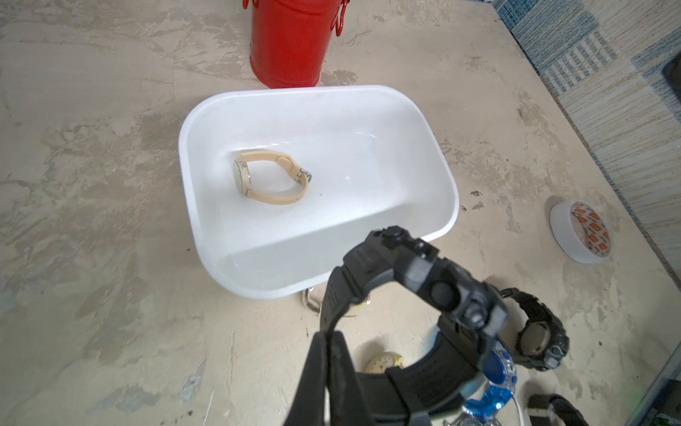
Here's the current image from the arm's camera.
direction to move the black watch near (542, 345) to reach the beige watch near (296, 172), left or right: left
The black watch near (542, 345) is the target; the vertical direction the beige watch near (296, 172) needs to travel in the image is down.
